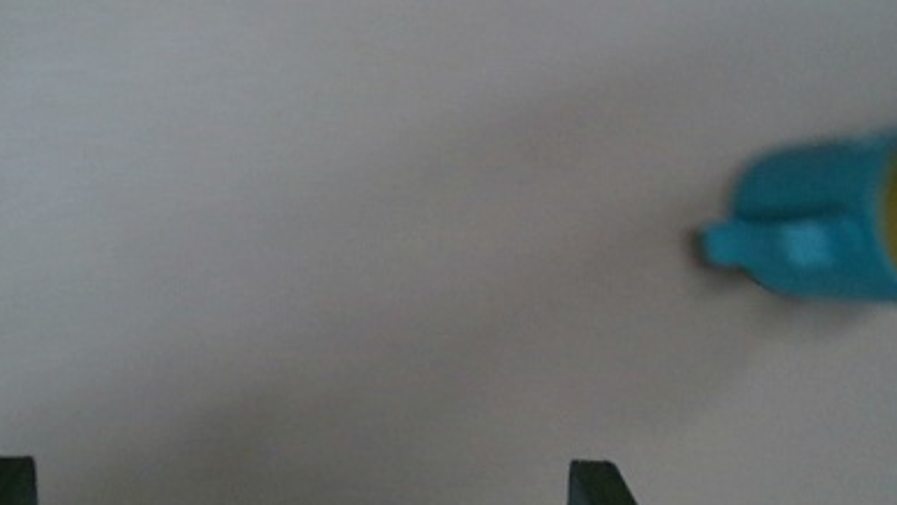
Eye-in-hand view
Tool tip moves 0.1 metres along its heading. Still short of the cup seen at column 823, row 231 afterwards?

Yes

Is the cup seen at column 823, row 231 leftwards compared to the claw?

No

